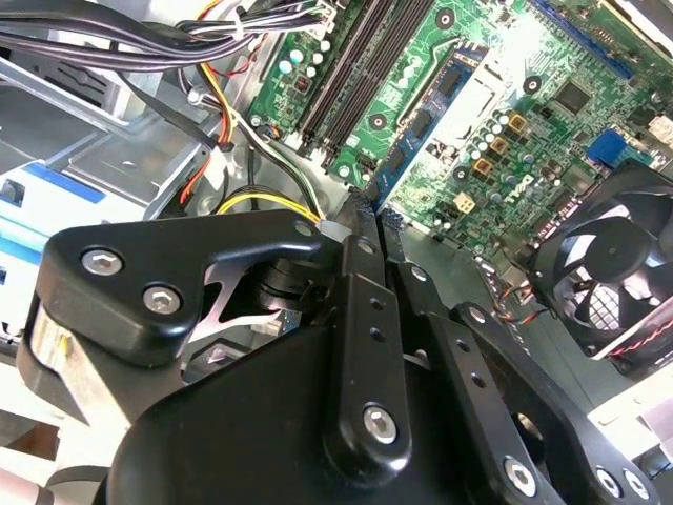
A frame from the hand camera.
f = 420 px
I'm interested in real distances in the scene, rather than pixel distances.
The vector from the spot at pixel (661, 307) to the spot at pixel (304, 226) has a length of 18.6 cm.
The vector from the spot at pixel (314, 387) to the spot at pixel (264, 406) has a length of 1.1 cm.
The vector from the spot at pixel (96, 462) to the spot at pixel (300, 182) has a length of 33.0 cm.
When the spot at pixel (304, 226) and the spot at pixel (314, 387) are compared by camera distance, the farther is the spot at pixel (304, 226).
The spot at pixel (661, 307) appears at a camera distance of 19.7 cm.
